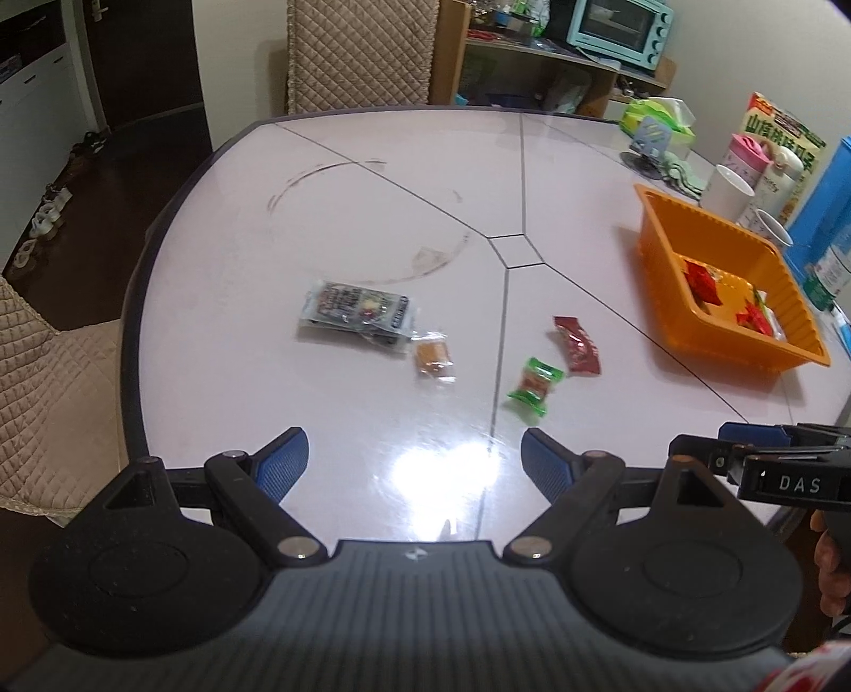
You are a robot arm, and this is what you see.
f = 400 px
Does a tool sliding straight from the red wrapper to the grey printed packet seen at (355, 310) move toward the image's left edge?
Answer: yes
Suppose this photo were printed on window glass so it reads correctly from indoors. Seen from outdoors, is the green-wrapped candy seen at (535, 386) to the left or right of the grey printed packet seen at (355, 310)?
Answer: left
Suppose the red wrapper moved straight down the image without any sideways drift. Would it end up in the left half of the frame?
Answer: no
